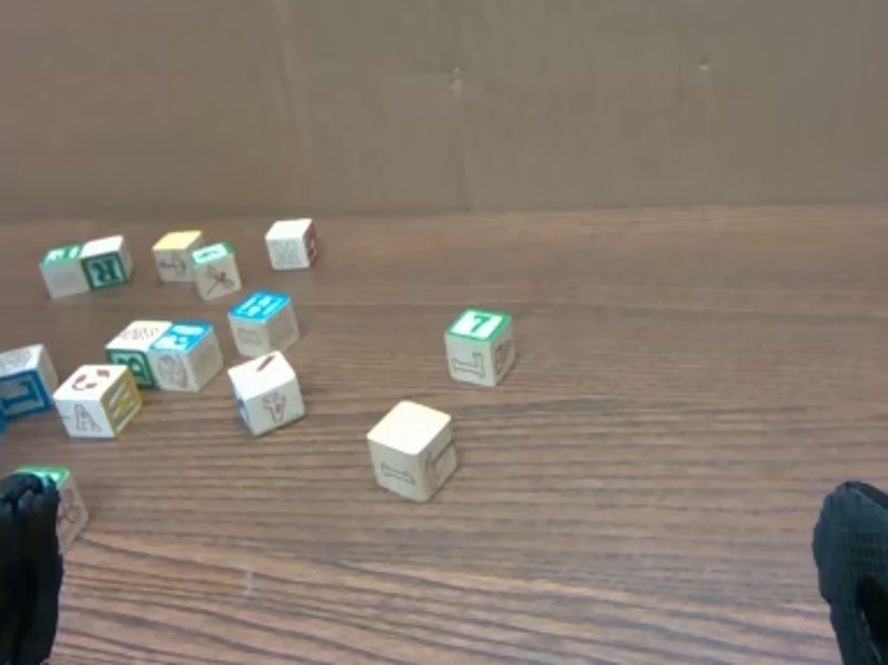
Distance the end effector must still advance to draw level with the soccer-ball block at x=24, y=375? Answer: 29.9 cm ahead.
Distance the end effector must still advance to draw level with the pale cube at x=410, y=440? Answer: 20.5 cm ahead.
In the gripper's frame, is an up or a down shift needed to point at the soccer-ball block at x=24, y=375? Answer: It's down in the gripper's frame.
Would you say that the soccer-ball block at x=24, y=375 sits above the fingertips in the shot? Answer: Yes.
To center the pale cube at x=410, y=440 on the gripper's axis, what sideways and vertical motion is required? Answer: It's 2.3 cm left and 15.4 cm down in the gripper's frame.
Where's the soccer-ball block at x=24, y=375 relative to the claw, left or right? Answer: Should be left.
